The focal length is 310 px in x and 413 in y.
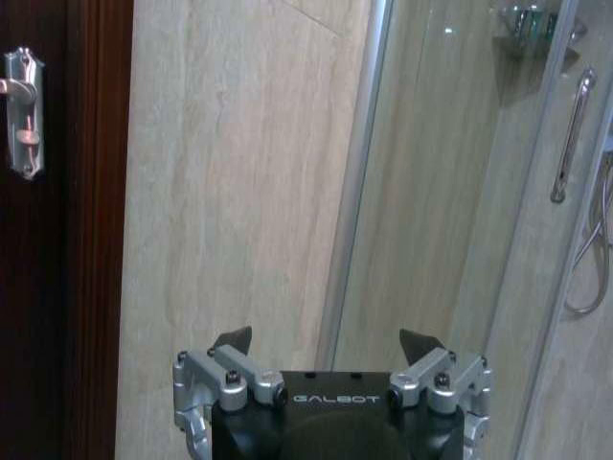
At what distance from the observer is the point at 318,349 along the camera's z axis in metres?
0.85

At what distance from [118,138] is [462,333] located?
0.66 meters

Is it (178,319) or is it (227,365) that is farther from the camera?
(178,319)

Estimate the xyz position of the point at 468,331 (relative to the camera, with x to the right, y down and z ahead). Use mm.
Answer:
(307, 142, 604)

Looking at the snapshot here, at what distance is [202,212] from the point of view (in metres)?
0.59

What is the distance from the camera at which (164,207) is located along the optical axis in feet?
1.81

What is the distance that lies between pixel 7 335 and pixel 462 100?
90.3 centimetres

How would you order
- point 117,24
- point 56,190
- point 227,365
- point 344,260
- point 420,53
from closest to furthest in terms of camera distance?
1. point 227,365
2. point 117,24
3. point 56,190
4. point 420,53
5. point 344,260

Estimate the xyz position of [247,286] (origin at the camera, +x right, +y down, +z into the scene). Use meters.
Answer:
(-0.140, 0.086, 0.684)

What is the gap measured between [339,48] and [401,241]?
36.3 cm

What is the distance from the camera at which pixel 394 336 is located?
719 mm

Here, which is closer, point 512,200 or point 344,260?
point 512,200

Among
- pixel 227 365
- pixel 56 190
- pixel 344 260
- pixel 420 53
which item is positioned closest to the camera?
pixel 227 365

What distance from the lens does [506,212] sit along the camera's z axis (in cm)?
56.3

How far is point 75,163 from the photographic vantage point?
0.47 metres

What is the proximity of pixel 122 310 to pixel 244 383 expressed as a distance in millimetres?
508

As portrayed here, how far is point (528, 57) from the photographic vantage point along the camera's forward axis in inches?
21.38

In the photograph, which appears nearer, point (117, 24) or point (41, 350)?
point (117, 24)

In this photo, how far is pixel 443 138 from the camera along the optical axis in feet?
2.14

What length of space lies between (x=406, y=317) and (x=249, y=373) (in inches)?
24.41

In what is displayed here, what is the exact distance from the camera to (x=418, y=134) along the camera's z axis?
0.69 metres

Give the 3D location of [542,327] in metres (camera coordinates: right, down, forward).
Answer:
(0.402, 0.122, 0.537)

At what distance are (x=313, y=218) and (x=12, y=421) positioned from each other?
25.62 inches
